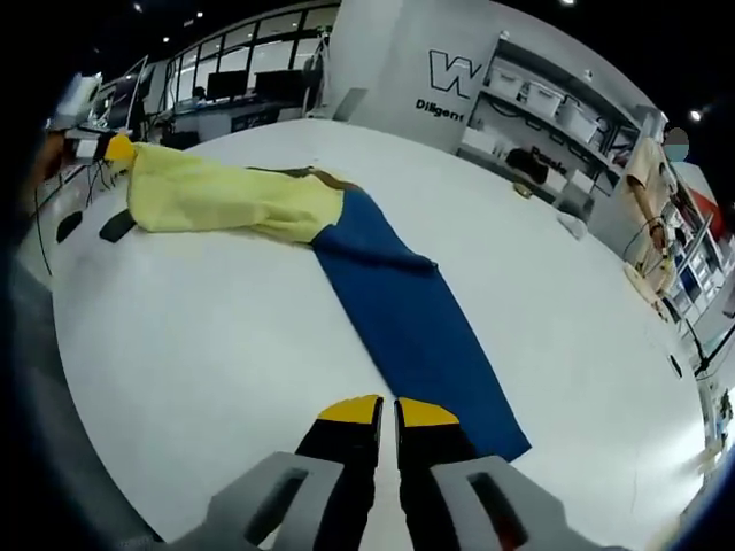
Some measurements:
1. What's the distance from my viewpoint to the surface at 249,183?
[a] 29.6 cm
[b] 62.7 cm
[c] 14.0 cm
a
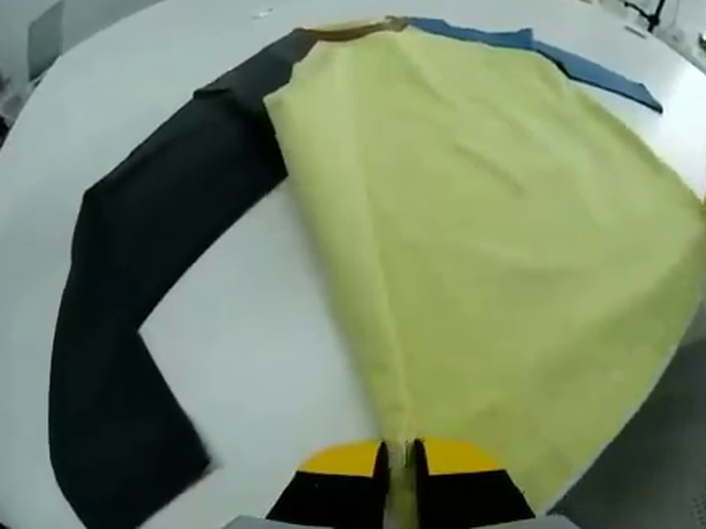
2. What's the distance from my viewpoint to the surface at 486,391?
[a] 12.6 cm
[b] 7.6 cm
a
